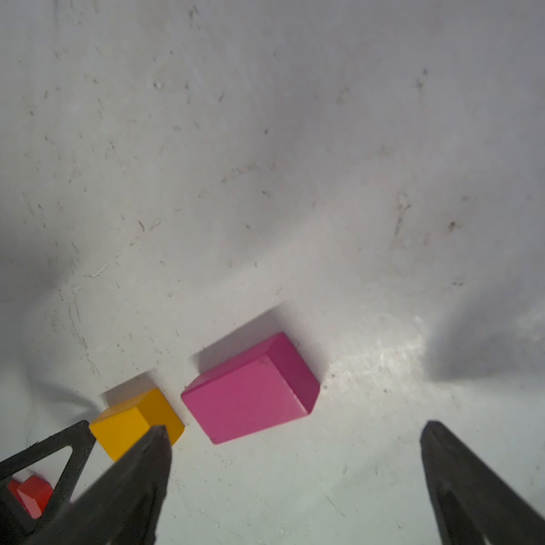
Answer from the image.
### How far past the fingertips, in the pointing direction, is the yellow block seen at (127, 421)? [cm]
Approx. 5.3 cm.

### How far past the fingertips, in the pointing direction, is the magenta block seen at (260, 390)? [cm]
Approx. 2.5 cm.

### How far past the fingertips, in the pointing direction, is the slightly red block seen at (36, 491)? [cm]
Approx. 11.1 cm.

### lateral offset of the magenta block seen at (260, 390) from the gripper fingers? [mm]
14 mm to the left or so.

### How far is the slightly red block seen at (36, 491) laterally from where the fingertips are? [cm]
It comes to 25.1 cm to the left.

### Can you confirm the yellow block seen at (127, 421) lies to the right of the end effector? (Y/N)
N

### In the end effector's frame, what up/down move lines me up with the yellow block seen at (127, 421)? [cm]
Go 6.0 cm down.

